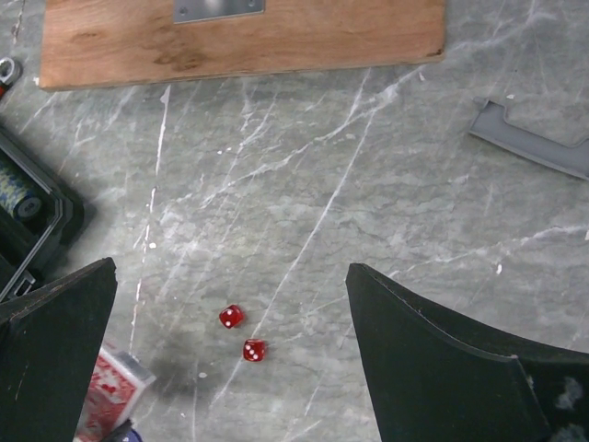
1. distance left right from fingers to the grey bracket @ <577, 160> in millimeters? A rough figure will do.
right by 284
2. Tell me which way, left or right, the TCP should go for the dice @ <255, 345>.
right
3. how far forward must the claw go to be level with the grey bracket @ <577, 160>
Measure in millimeters. A rough figure will do. Number only.
170
4. Estimate how much forward motion is left before the fingertips draw level with the dice @ <255, 345>. Measure in millimeters. A rough figure will do. Number only.
69
